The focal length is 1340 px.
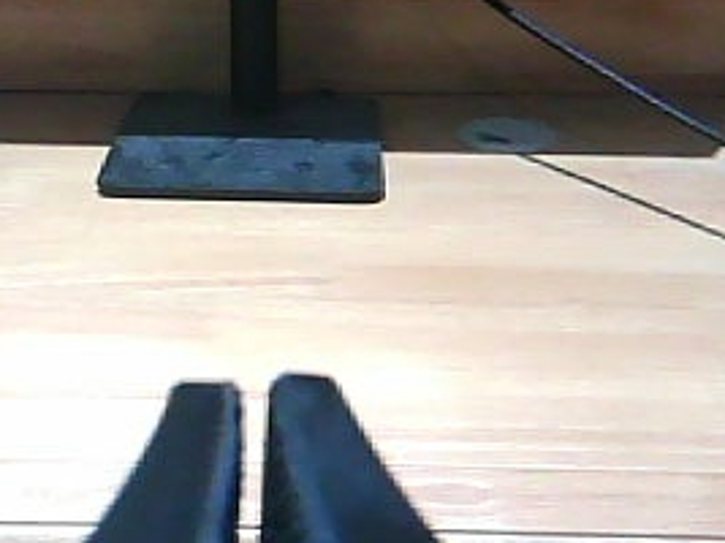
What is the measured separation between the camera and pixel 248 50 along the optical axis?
0.892m

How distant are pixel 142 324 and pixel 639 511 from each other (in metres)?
0.248

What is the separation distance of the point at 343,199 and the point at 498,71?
235 millimetres

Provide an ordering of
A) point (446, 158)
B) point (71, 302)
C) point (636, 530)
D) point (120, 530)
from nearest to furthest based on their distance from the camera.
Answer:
1. point (120, 530)
2. point (636, 530)
3. point (71, 302)
4. point (446, 158)

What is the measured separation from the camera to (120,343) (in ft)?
2.079

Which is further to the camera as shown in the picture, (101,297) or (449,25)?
(449,25)

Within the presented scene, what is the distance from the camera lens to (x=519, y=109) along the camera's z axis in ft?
3.113

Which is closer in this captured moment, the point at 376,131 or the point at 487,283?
the point at 487,283

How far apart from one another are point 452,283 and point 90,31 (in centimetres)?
38.2

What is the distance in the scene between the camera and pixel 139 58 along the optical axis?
952 mm

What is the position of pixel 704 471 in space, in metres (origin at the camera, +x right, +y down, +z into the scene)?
(0.134, 0.078, 0.561)

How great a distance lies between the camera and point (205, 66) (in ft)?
3.140

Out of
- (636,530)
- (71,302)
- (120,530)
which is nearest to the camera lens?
(120,530)

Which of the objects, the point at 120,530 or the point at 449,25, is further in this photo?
the point at 449,25

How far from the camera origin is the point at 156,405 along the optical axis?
58.8 cm

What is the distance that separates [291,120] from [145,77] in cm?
13.6

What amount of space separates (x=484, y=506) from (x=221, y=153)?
370 mm

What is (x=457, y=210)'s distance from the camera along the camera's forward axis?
2.580 ft

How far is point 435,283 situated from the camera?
70.1 centimetres

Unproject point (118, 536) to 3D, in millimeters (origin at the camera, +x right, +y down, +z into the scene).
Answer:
(-17, 18, 93)

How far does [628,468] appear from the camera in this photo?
56.1cm

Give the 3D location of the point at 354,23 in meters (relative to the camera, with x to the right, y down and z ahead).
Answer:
(-0.005, -0.177, 0.951)
